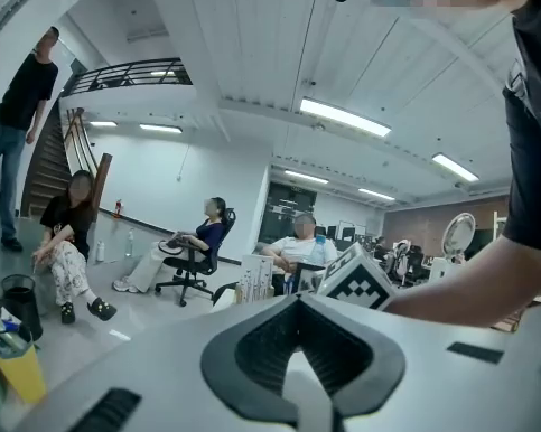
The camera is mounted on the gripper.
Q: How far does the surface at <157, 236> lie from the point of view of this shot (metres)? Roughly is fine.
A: Approximately 3.66 metres.
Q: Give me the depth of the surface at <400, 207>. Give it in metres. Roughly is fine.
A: Approximately 4.42 metres.
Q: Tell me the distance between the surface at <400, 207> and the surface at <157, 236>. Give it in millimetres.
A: Approximately 6848 millimetres.
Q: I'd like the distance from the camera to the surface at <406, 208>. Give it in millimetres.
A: Approximately 4249 millimetres.
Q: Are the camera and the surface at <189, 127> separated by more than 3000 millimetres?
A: Yep.
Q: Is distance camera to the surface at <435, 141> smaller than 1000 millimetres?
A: Nope.
